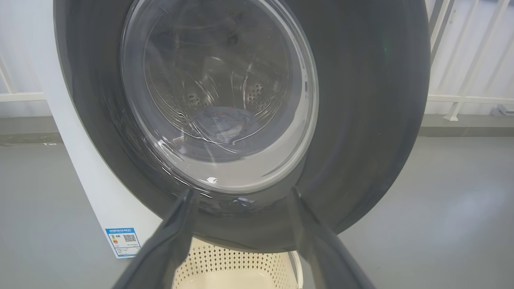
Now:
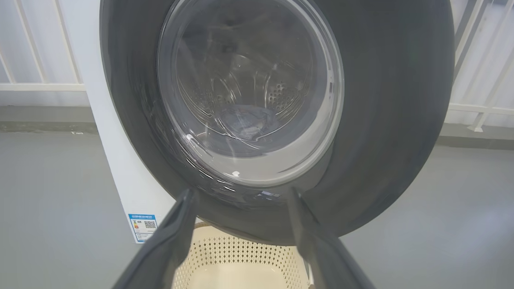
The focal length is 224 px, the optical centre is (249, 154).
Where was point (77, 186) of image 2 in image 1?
[51, 201]
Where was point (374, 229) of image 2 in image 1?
[360, 224]
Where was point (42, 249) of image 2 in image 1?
[15, 272]
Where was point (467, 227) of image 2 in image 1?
[449, 214]
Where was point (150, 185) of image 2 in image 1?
[126, 197]
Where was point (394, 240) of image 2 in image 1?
[380, 233]
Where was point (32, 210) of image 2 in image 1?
[2, 231]
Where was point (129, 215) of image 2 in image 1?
[106, 230]
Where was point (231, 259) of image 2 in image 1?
[218, 267]
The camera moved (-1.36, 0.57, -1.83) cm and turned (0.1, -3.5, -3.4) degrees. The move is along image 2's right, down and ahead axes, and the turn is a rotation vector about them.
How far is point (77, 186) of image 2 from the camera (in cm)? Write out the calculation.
Match in image 1: (51, 201)
Lens distortion: too large to triangulate
Depth ~ 78.0 cm
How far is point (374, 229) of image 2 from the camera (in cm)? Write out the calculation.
Match in image 1: (360, 224)
Lens distortion: small
Without the rotation = (360, 224) rotated by (-0.1, 3.5, 3.4) degrees = (373, 234)
Shift in y = 234 - 229 = 5 px, too small to triangulate
Depth ~ 70.5 cm
